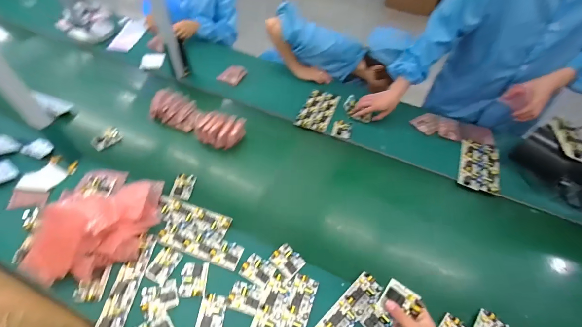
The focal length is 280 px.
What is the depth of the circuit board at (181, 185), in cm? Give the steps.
Edges: (187, 174), (178, 199)
Actual size: about 8.6 cm
Apparent size = sqrt((187 - 178)^2 + (199 - 174)^2) = 27 px
Depth = focal length * actual size / apparent size = 280 * 8.6 / 27 = 89.2 cm
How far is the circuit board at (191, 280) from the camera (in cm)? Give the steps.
Edges: (193, 262), (193, 297)
Actual size: about 8.9 cm
Apparent size = 297 - 262 = 35 px
Depth = focal length * actual size / apparent size = 280 * 8.9 / 35 = 71.2 cm
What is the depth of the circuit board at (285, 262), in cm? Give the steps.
Edges: (275, 250), (297, 272)
Actual size: about 8.6 cm
Apparent size = sqrt((297 - 275)^2 + (272 - 250)^2) = 31 px
Depth = focal length * actual size / apparent size = 280 * 8.6 / 31 = 77.7 cm
